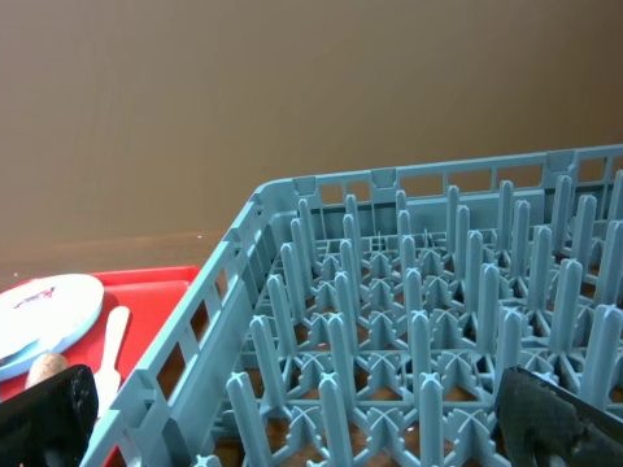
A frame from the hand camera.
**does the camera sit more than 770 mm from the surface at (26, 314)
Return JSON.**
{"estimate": false}

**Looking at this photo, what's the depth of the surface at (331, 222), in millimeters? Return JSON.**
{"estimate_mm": 533}

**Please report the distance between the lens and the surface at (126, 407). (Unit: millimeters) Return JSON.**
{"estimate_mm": 230}

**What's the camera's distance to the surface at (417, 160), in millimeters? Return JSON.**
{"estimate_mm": 595}

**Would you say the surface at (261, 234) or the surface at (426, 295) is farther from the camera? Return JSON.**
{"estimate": "surface at (261, 234)"}

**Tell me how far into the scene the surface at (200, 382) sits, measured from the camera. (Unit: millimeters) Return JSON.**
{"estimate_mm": 300}

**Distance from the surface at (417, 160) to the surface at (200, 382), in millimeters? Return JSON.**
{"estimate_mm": 428}

